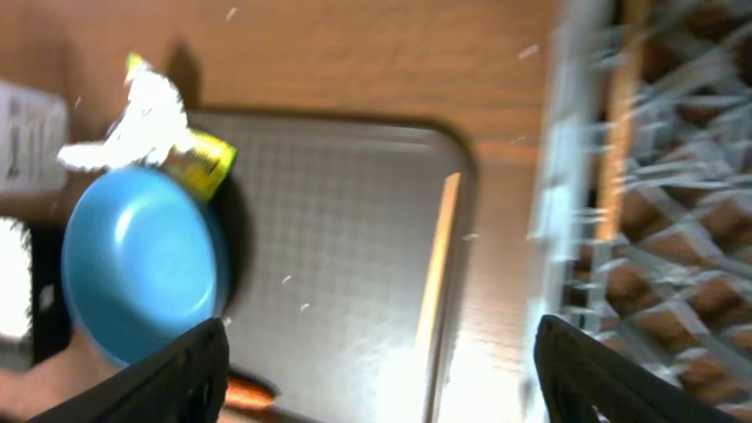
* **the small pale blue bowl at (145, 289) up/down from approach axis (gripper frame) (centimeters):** down 19.0
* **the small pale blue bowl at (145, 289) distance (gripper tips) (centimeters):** 42.6
